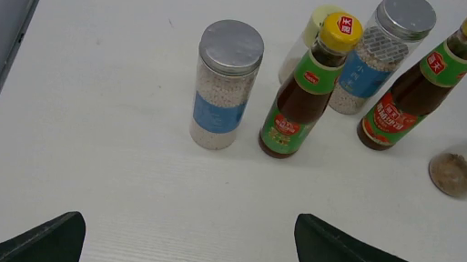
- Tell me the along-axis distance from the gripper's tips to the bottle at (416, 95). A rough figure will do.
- 22 cm
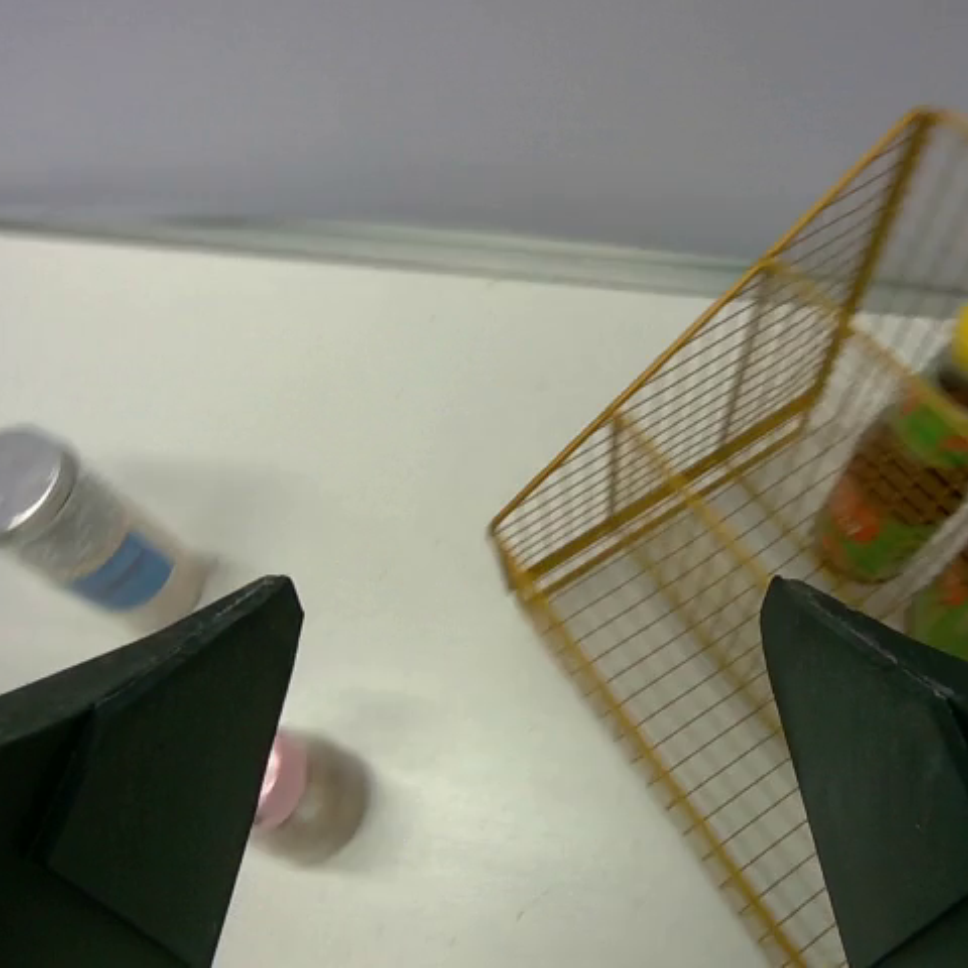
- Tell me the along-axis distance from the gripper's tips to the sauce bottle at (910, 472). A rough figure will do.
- 13 cm
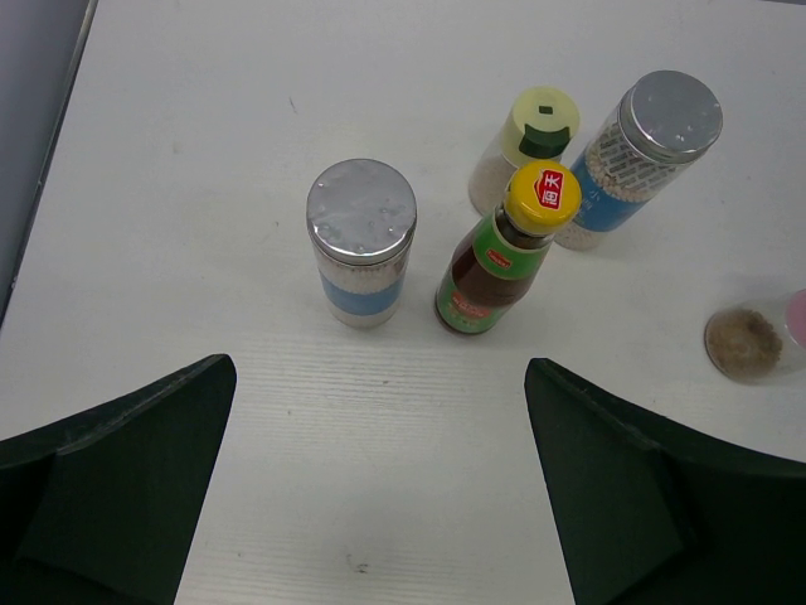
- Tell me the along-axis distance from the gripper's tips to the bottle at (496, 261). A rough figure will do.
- 10 cm
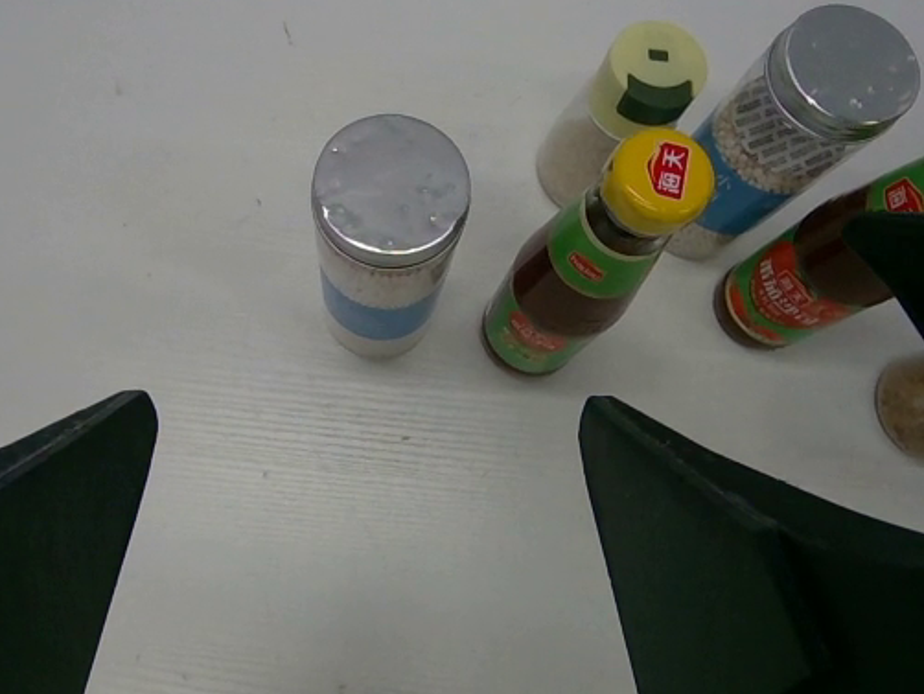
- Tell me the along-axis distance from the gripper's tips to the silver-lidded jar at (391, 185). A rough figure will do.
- 12 cm
